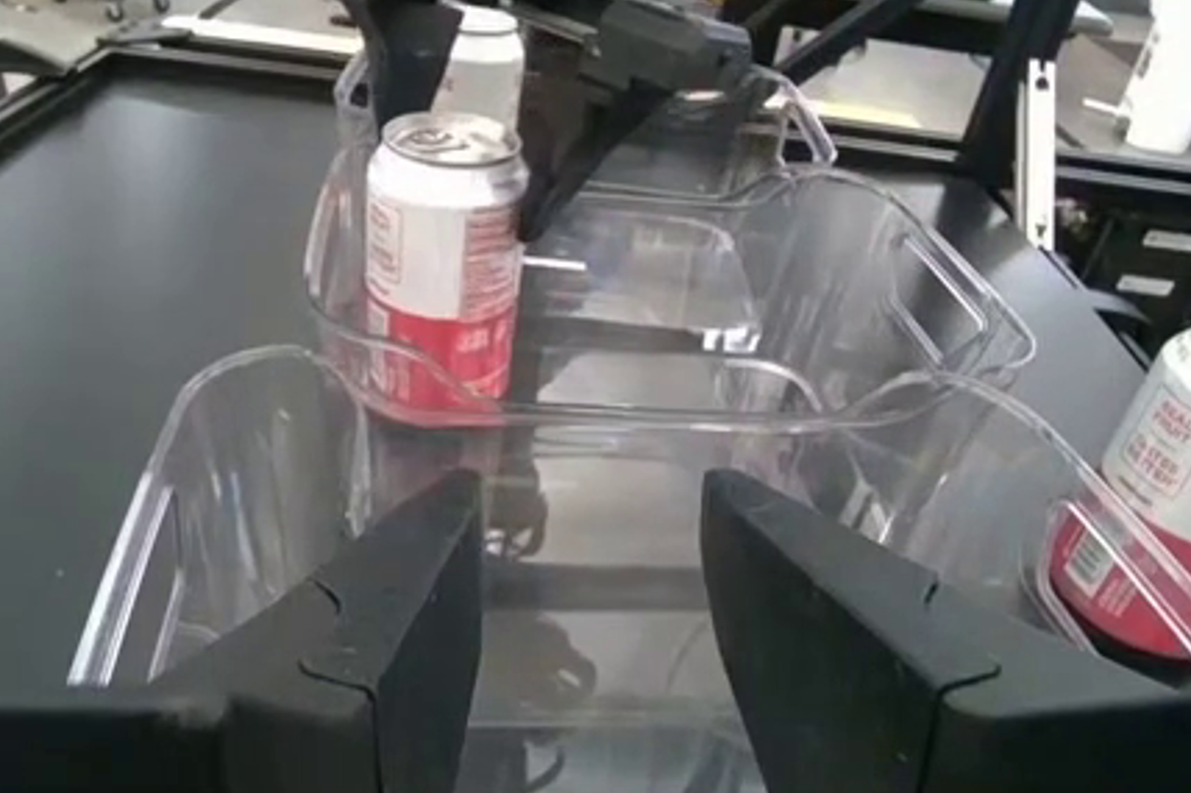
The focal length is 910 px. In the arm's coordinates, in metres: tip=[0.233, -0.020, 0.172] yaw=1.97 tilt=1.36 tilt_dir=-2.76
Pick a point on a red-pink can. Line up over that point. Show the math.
Red-pink can: pixel (446, 182)
Where the gripper would land: below the picture
Error right in the picture ~ -0.033 m
Error up in the picture ~ 0.244 m
Picture right, in the arm's axes = (cos(yaw), sin(yaw)) = (cos(1.97), sin(1.97)) = (-0.389, 0.921)
Picture up, in the arm's axes = (-sin(yaw), cos(yaw)) = (-0.921, -0.389)
Move = error right * picture right + error up * picture up = -0.033 * (-0.389, 0.921) + 0.244 * (-0.921, -0.389) = (-0.212, -0.125) m
New position = tip + move = (0.233, -0.020) + (-0.212, -0.125) = (0.021, -0.145) m
Distance to move = sqrt((-0.212)**2 + (-0.125)**2) = 0.246 m
Lined up already (within 0.02 m)? 0.246 >= 0.02, so no
